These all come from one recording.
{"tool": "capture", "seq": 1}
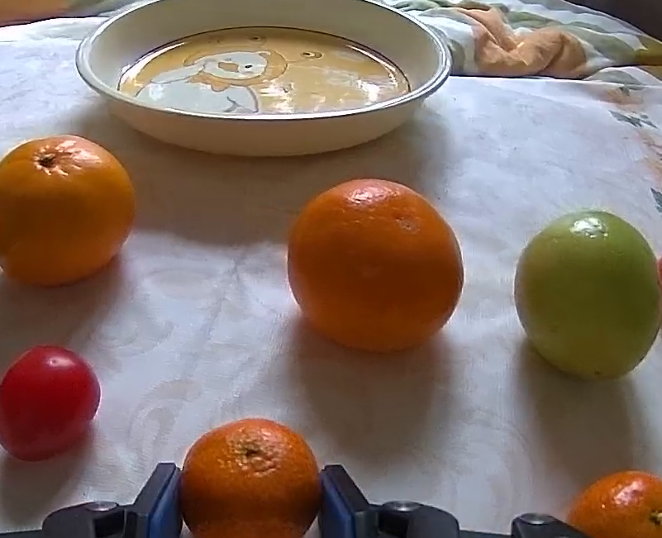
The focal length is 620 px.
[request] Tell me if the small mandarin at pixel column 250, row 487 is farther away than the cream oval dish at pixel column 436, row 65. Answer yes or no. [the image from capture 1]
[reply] No
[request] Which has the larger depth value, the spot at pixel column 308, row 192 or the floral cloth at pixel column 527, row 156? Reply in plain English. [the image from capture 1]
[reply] Farther: the floral cloth at pixel column 527, row 156
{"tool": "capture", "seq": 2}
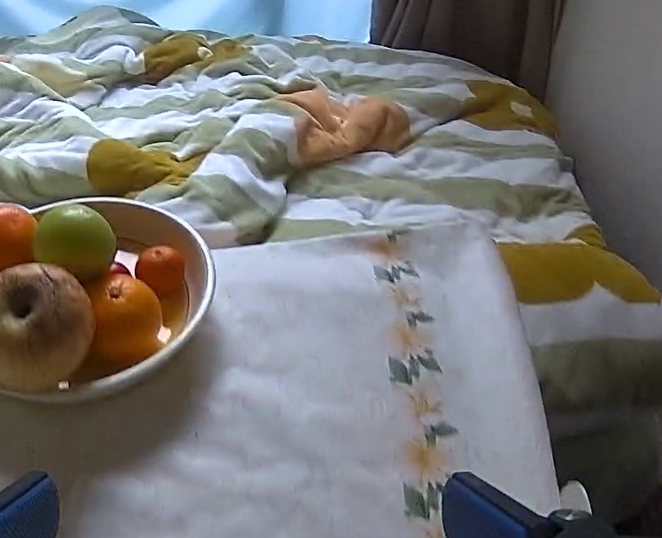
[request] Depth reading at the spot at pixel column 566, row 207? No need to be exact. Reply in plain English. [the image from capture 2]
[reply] Depth: 87 cm.
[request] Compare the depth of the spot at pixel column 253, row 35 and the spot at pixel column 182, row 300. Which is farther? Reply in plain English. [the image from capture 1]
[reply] The spot at pixel column 253, row 35 is deeper.
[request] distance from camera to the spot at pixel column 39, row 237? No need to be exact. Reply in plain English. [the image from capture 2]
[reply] 35 cm or so.
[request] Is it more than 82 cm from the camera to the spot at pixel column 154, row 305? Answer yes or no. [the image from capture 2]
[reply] No
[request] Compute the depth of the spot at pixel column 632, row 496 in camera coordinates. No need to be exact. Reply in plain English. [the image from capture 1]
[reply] The camera is 14 cm from the spot at pixel column 632, row 496.
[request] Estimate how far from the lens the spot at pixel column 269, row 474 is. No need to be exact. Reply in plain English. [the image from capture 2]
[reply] Approximately 33 cm.
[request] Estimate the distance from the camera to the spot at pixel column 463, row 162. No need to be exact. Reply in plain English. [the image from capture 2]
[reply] Maybe 94 cm.
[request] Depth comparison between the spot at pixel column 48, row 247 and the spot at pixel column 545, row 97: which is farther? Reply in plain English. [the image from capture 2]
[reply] The spot at pixel column 545, row 97 is the farther one.
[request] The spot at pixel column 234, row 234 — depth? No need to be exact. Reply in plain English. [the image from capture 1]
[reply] Somewhere near 24 cm.
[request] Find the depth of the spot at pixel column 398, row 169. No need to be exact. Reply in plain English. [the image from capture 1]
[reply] Its depth is about 28 cm.
